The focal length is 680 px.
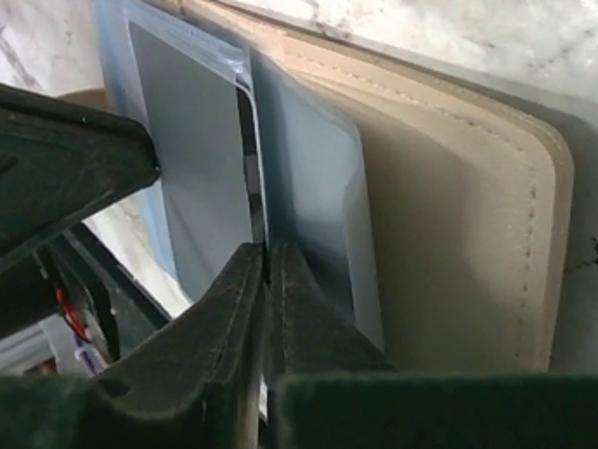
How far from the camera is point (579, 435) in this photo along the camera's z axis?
0.107 ft

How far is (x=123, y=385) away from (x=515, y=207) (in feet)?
0.170

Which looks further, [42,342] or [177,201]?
[42,342]

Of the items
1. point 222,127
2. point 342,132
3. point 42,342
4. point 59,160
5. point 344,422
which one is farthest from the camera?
point 42,342

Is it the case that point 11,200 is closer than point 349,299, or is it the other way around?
point 349,299

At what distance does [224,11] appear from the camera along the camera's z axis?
0.443 feet

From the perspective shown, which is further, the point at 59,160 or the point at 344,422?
the point at 59,160

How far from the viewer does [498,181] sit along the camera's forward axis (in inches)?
3.44

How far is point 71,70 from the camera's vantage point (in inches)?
9.99

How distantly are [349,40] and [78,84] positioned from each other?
17.3 centimetres

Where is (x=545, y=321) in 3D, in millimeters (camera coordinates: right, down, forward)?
(33, 13, 92)

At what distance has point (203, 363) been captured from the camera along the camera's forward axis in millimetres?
84

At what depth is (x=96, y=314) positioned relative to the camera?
1.276ft

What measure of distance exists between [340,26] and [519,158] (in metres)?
0.041

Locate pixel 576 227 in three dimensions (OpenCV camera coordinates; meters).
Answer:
(0.036, 0.000, 0.089)

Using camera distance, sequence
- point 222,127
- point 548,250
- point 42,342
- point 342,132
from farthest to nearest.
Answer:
point 42,342
point 222,127
point 342,132
point 548,250

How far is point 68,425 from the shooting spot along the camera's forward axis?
33 mm

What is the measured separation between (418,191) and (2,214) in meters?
0.122

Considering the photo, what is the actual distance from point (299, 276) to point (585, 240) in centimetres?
4.9

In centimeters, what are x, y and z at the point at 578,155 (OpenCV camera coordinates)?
(3.4, -0.9, 8.3)

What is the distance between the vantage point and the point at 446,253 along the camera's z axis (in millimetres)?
104

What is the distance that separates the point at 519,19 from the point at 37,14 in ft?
0.759

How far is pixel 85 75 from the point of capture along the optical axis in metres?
0.241
